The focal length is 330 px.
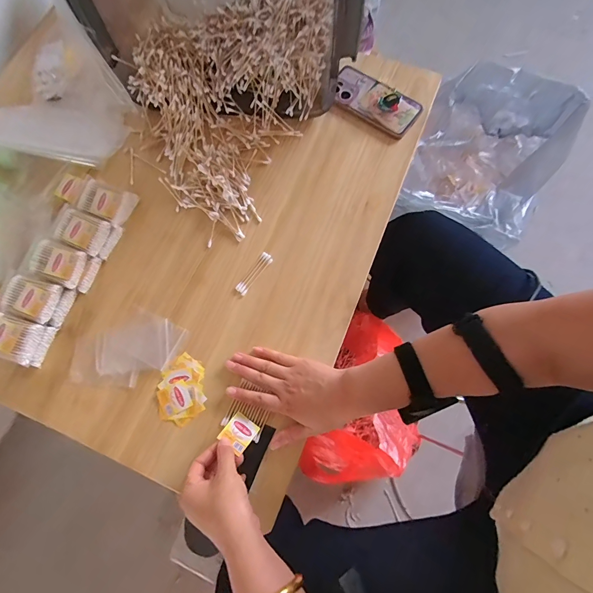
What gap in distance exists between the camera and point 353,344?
646 mm

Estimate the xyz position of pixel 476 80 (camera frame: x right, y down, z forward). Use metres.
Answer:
(0.519, -0.622, 0.955)

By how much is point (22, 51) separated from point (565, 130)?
1366mm

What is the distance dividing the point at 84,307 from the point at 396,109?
0.589 m

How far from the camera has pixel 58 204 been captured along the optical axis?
0.545m

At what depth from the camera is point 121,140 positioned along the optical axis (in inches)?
22.36

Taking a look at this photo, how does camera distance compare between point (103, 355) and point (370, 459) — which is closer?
point (103, 355)

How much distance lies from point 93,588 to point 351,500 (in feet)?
2.514

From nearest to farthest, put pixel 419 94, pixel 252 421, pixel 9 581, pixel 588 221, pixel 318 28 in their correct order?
pixel 252 421 < pixel 318 28 < pixel 419 94 < pixel 9 581 < pixel 588 221

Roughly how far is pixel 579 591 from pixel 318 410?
0.270 meters

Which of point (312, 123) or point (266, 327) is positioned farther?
point (312, 123)

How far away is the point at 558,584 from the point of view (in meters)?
0.190

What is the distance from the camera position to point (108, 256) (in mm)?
517

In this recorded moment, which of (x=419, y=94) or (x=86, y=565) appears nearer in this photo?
(x=419, y=94)

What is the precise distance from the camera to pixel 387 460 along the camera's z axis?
67.4 centimetres

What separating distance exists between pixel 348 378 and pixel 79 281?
1.370 ft

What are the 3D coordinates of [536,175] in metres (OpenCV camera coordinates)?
(0.762, -0.385, 1.053)

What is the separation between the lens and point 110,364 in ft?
1.557

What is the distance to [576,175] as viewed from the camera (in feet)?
3.472

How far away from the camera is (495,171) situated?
1.041 m

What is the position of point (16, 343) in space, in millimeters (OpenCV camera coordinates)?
(-388, 65, 459)

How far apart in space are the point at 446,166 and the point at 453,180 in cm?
5.0

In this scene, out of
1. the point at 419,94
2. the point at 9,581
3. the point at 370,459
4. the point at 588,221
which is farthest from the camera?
the point at 588,221
